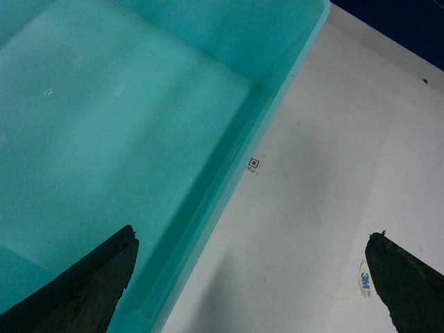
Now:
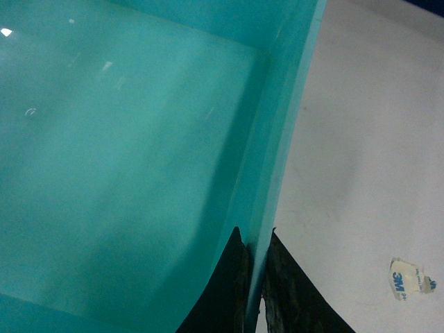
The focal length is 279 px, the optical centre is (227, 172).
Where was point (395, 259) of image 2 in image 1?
[364, 262]
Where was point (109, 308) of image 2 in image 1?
hidden
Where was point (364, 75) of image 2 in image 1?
[350, 99]
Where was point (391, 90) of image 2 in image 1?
[372, 115]
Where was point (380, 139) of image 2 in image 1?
[360, 157]
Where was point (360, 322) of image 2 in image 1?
[331, 313]
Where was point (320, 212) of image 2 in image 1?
[304, 215]
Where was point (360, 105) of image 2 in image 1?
[345, 125]
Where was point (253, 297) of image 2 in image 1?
on the gripper
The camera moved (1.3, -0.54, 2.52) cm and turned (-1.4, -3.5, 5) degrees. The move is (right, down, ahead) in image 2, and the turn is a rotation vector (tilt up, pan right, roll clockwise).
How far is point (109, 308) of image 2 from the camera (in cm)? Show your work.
Same point in image 1: hidden, so can't triangulate
Estimated depth ~ 17.3 cm
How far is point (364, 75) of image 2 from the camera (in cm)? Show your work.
Same point in image 1: (350, 99)
Lens distortion: small
Without the rotation = (350, 99) rotated by (1.4, 3.5, -5) degrees = (364, 78)
Disparity in y = 78 - 75 = 3 px, too small to triangulate
Estimated depth ~ 25.5 cm
